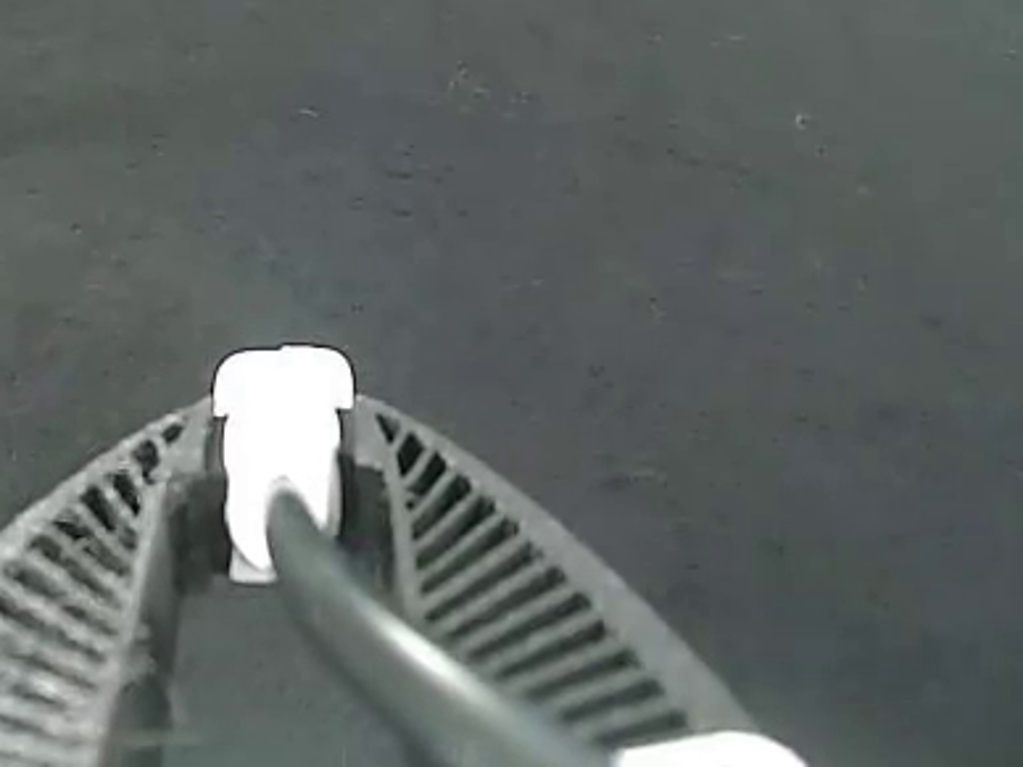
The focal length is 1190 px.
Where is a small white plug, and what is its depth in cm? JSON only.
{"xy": [286, 446], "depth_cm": 12.2}
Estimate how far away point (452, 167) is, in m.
0.327
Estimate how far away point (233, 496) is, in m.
0.120
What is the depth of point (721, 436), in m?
0.277
